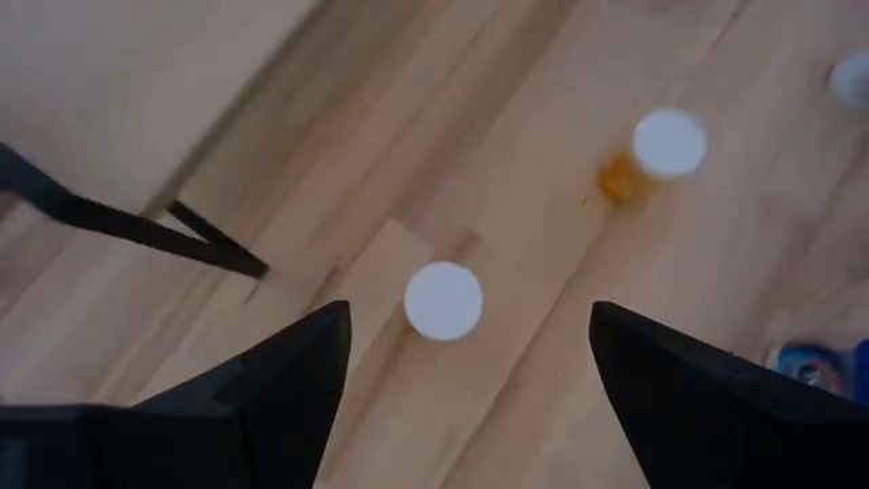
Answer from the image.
What is the depth gap between the gripper fingertips and the cap, along the approach direction only? Give it in centimetres. Leave out the unit.
13.0

